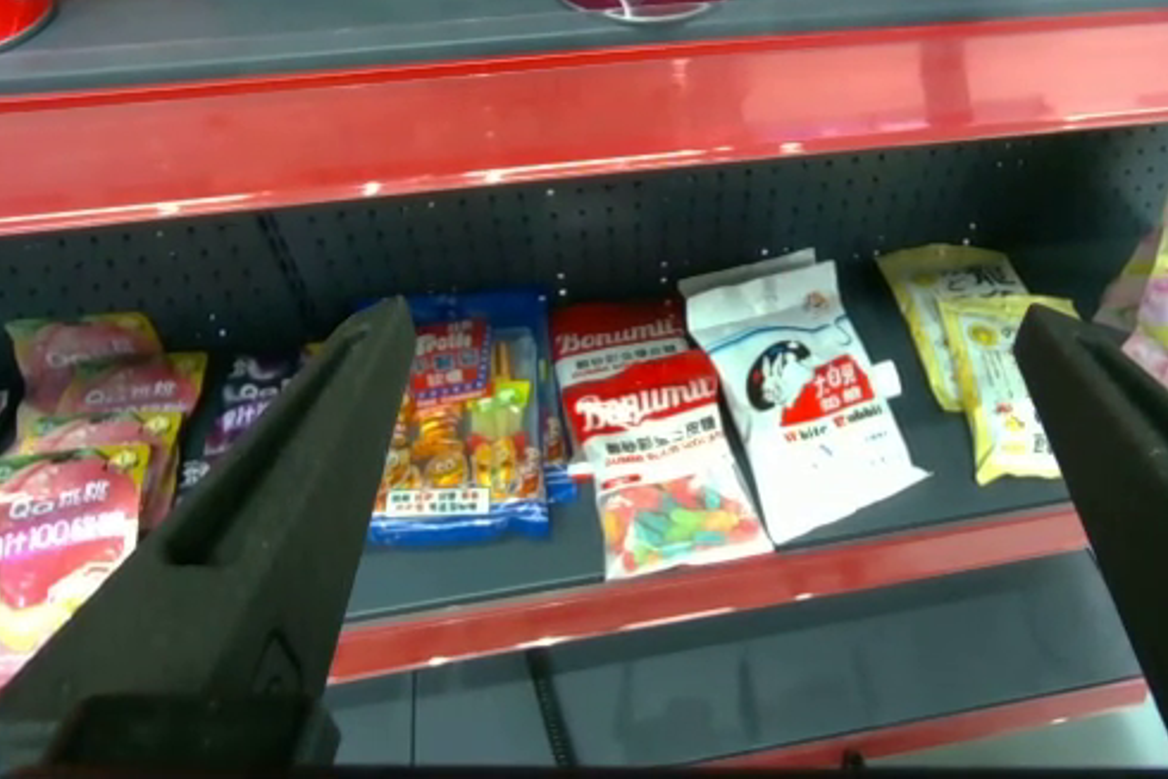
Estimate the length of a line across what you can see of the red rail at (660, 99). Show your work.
Physical span ~ 3.8 cm
Opposite edges: (657, 48), (666, 167)
Span in pixels = sqrt((666 - 657)**2 + (167 - 48)**2) = 119 px
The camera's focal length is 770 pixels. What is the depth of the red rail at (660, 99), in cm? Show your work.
Depth = focal length * physical span / span in pixels = 770 * 3.8 / 119 = 24.6 cm
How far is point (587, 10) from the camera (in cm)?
26.0
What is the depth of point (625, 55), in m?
0.249
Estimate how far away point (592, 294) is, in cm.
74.2
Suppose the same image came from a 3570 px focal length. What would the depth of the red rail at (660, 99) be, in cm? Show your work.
Depth = focal length * physical span / span in pixels = 3570 * 3.8 / 119 = 114.0 cm
